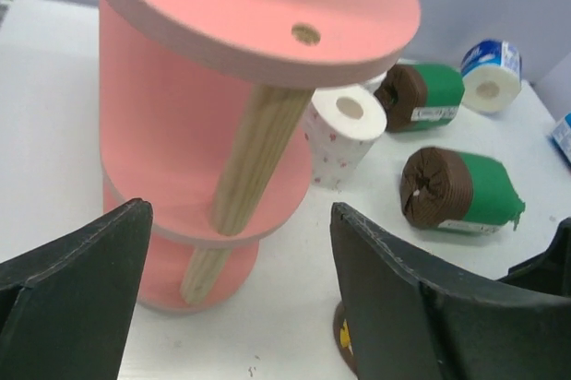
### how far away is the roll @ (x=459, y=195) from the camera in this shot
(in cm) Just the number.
52.2

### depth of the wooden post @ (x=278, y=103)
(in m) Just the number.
0.186

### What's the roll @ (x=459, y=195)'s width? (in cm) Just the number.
11.0

